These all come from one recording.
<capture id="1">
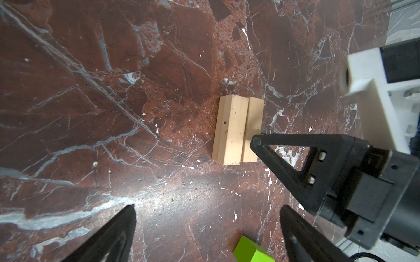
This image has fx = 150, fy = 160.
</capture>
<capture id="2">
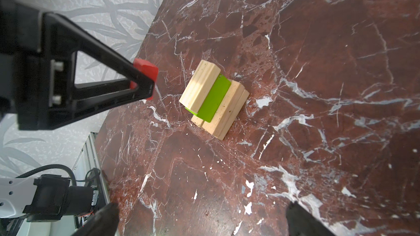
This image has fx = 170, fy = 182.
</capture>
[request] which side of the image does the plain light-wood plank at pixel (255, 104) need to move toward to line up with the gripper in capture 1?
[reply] left
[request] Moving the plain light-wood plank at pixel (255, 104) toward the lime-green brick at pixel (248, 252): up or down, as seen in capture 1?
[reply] down
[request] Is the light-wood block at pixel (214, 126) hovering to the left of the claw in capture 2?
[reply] no
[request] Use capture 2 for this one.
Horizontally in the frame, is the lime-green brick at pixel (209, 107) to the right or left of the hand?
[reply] right
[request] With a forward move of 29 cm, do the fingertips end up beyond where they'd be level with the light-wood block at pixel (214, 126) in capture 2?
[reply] yes
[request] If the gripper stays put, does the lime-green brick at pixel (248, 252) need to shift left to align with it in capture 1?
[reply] yes
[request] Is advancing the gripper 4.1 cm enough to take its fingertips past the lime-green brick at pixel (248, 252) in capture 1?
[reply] no
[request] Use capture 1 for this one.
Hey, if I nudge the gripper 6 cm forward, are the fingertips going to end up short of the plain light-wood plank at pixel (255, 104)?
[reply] yes
